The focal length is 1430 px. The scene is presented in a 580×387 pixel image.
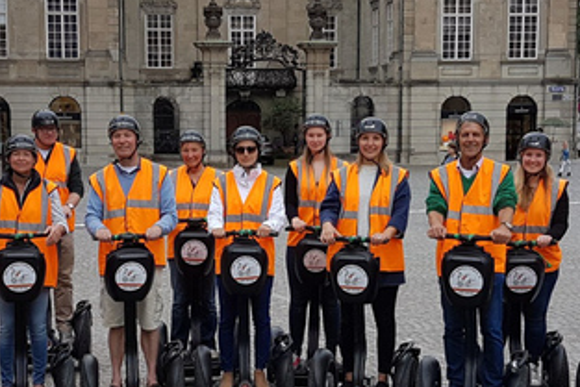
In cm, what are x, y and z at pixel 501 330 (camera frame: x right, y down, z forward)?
(140, 91, 938)

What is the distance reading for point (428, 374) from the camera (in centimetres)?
951

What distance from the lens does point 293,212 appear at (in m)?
10.3

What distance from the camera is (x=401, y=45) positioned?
57824 mm

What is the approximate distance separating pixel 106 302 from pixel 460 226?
2576 mm

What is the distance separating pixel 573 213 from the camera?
94.0 ft

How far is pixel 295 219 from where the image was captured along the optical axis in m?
10.2

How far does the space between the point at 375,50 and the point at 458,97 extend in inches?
254

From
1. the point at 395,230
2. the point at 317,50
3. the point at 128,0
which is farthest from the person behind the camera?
the point at 128,0

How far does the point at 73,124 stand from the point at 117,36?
3.98 m

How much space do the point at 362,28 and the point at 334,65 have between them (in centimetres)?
221

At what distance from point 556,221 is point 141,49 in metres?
56.4

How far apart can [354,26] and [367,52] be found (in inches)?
75.1

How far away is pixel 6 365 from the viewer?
976 centimetres

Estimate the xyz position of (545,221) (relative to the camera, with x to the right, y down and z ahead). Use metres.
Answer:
(1.74, 0.19, 9.69)

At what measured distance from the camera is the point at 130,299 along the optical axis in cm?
984

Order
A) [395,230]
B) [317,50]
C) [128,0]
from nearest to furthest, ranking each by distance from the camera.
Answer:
[395,230], [317,50], [128,0]

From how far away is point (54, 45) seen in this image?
58.2 metres

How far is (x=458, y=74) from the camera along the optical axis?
57569 mm

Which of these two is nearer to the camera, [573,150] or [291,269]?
[291,269]

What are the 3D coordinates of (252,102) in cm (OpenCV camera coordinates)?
(-152, -373, 5928)

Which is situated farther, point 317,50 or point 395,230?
point 317,50

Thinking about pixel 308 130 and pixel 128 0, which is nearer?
pixel 308 130
